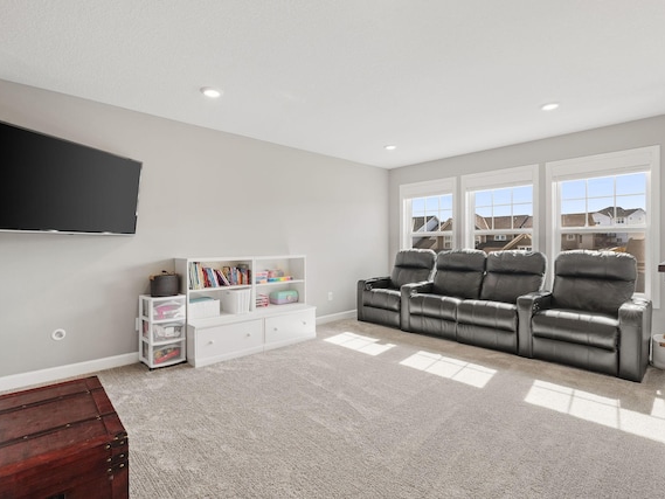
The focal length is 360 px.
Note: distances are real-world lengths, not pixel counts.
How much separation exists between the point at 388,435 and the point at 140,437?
1.50m

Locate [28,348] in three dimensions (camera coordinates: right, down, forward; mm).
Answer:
(-2508, 820, 2934)

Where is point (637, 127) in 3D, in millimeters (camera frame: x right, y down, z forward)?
(3211, -1279, 3870)

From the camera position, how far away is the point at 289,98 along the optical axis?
128 inches

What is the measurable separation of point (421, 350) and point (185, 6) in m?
3.58

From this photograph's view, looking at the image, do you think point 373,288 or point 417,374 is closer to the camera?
point 417,374

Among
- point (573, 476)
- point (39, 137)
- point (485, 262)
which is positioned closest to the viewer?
point (573, 476)

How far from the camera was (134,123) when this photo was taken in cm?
346

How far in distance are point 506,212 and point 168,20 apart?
4.49 m

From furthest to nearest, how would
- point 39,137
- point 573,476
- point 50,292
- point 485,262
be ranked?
point 485,262 → point 50,292 → point 39,137 → point 573,476

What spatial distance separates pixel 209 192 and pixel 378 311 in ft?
8.84

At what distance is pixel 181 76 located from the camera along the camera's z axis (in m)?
2.79

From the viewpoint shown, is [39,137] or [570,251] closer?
[39,137]

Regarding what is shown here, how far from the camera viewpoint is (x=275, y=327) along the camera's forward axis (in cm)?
404

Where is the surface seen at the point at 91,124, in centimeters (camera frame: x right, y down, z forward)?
(-216, -112, 320)

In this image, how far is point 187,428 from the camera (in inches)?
89.7

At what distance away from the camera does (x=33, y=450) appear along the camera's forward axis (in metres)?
1.21

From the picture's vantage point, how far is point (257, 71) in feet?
9.00

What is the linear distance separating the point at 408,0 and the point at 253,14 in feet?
2.86

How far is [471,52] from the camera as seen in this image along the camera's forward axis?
249 cm

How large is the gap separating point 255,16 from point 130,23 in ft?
2.51

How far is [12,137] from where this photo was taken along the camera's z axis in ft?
7.92

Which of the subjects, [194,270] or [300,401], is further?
[194,270]
